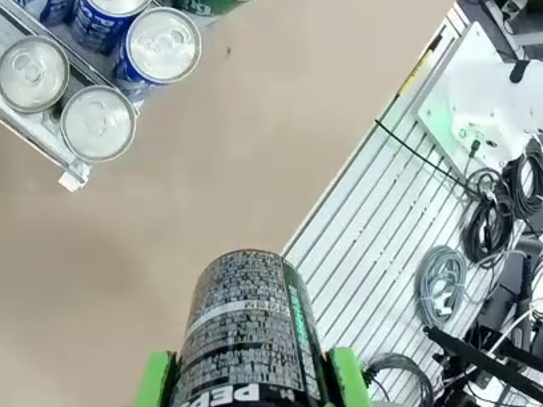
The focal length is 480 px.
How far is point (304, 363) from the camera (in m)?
0.121
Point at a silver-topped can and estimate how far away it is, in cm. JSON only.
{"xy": [99, 117], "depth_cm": 30.6}
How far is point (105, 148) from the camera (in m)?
0.313
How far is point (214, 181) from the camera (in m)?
0.483
